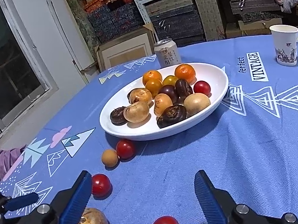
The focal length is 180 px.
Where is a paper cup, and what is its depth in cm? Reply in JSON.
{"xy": [285, 49], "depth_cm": 27.3}
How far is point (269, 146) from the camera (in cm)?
18.1
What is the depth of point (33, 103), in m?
1.29
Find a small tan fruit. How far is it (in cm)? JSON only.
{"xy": [109, 157], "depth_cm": 27.1}
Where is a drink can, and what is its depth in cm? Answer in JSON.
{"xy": [167, 52], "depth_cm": 46.2}
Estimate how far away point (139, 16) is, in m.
1.38
